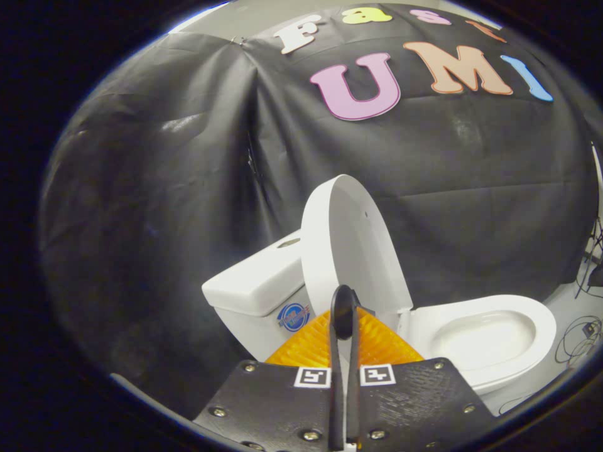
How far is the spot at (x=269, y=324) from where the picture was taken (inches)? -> around 7.2 in
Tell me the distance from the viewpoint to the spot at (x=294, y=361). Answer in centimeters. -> around 7.7 cm
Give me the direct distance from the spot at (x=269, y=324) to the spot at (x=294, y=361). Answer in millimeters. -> around 115 mm
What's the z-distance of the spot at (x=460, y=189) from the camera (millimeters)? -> around 515 mm
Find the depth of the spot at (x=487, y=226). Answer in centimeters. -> around 48.8 cm
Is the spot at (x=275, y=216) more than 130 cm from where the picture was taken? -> no
